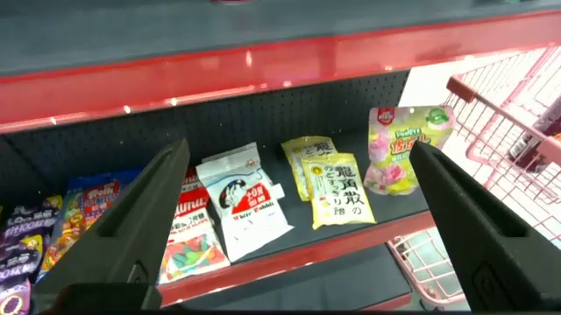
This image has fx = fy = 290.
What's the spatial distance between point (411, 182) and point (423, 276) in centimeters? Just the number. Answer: 57.2
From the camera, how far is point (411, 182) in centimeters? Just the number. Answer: 63.1
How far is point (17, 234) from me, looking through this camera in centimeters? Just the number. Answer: 57.5
